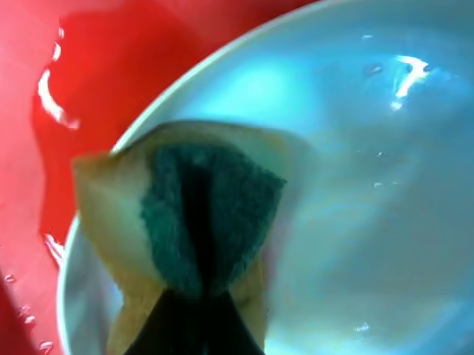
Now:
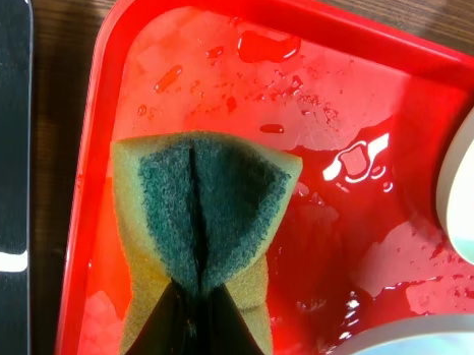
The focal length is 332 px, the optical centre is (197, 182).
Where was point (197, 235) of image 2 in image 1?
moved
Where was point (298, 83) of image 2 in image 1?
out of view
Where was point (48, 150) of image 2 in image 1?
out of view
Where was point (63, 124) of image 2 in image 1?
out of view
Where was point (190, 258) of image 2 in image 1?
moved
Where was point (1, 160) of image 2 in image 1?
out of view
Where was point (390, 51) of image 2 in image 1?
out of view
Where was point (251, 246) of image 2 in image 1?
moved
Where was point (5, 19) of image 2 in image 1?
out of view
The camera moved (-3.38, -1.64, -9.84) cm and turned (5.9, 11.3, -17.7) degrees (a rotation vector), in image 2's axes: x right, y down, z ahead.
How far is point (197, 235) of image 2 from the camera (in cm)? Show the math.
Same point in image 1: it moved, so can't triangulate
Estimated depth ≈ 8.8 cm
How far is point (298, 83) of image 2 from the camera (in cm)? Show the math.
Same point in image 1: out of view, so can't triangulate
Estimated depth ≈ 18.1 cm
